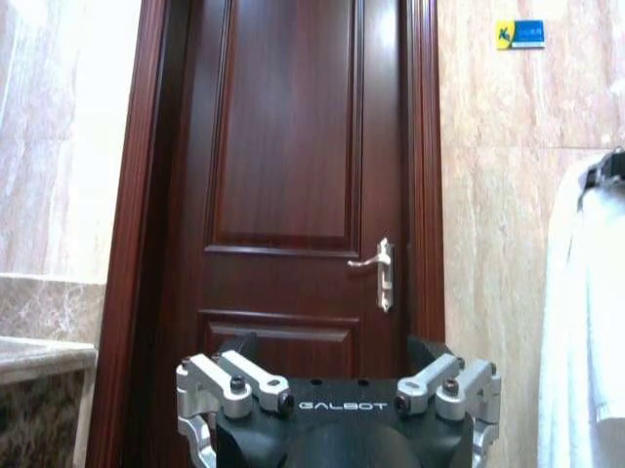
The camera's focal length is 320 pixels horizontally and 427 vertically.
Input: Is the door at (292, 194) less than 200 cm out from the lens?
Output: Yes.
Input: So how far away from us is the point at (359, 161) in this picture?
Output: About 93.1 cm.
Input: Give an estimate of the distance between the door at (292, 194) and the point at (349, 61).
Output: About 35.7 cm.
